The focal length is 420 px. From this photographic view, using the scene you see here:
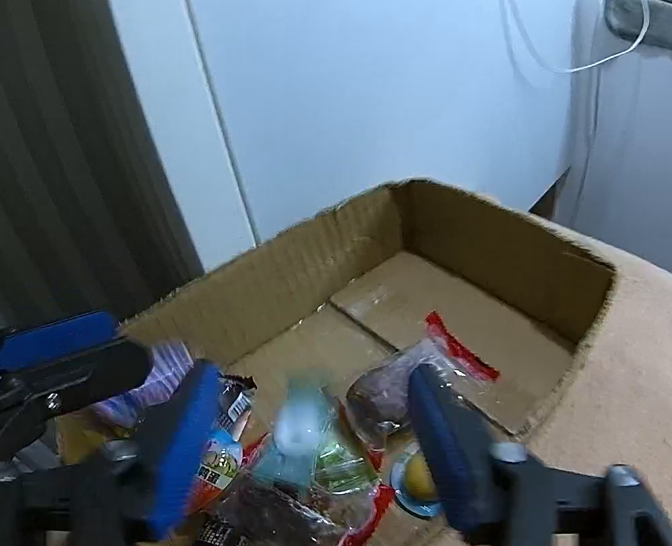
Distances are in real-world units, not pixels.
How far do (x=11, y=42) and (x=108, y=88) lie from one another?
117 mm

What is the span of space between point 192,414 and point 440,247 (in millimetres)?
223

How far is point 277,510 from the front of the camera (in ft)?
0.477

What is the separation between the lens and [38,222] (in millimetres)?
252

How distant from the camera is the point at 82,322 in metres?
0.135

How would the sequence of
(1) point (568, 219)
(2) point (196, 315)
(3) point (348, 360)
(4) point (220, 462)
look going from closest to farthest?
(4) point (220, 462), (2) point (196, 315), (3) point (348, 360), (1) point (568, 219)

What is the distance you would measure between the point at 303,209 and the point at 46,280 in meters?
0.215

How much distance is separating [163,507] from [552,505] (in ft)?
0.232

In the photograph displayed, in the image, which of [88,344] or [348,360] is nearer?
[88,344]

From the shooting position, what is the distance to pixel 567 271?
0.208m

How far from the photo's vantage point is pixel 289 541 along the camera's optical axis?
0.141 metres

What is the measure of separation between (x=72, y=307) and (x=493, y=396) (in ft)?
1.048

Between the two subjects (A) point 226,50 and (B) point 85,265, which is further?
(B) point 85,265

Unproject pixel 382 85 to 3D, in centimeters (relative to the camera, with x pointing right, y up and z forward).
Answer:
(3.4, 12.9, 26.7)

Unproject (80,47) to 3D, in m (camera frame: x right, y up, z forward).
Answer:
(-0.168, 0.151, 0.208)

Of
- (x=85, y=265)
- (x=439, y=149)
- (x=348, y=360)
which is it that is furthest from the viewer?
(x=439, y=149)

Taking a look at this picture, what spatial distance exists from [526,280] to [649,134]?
519 millimetres

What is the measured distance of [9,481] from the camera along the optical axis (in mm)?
57

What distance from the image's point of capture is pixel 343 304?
27.2cm

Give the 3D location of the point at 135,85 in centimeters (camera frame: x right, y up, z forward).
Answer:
(-8.6, 8.2, 15.1)

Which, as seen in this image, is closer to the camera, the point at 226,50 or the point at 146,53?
the point at 146,53

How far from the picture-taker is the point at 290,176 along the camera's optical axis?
0.796ft

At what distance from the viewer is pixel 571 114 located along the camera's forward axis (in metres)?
0.569
